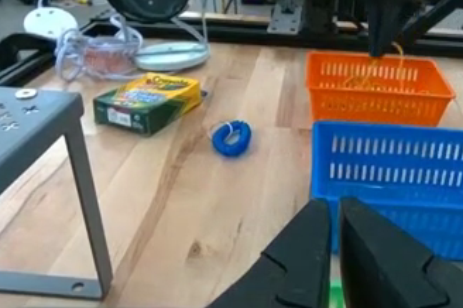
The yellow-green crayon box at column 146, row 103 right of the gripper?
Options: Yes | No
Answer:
No
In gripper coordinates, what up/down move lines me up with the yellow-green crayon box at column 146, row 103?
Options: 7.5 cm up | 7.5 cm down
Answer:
7.5 cm down
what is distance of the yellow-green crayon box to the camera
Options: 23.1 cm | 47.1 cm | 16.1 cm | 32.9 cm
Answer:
47.1 cm
